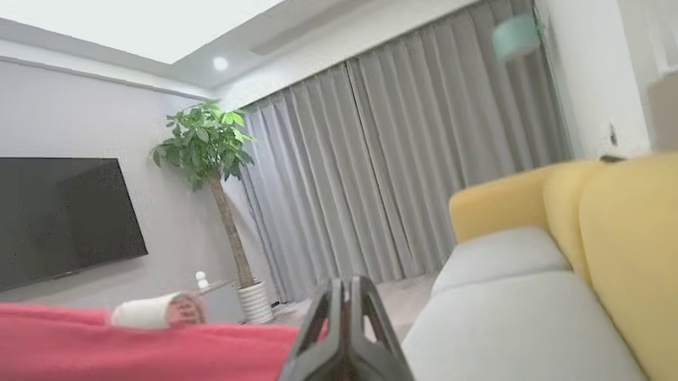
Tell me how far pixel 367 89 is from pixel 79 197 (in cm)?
236.1

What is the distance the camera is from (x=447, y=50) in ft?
11.507

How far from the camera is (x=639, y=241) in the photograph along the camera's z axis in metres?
0.689

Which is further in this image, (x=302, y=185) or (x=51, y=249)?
(x=302, y=185)

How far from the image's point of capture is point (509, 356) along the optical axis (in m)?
0.832

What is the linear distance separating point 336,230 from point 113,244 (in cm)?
190.5

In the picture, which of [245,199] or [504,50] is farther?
[245,199]

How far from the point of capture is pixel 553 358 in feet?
2.561

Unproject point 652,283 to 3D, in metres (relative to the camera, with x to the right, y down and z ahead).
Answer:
(0.492, 0.144, 0.625)

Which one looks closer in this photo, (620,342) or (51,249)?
(620,342)

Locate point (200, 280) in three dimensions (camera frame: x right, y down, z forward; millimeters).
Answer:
(-1063, 687, 3148)

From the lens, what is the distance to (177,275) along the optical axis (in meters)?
3.053

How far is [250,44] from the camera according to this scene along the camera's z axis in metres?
3.744

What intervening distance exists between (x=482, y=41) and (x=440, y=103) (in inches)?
21.14

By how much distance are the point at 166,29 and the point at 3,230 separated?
1.807 metres

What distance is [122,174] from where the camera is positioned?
113.98 inches

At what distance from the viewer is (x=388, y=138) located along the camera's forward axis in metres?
3.696

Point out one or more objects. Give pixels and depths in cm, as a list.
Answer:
- black wall-mounted television [21, 220]: 221.0 cm
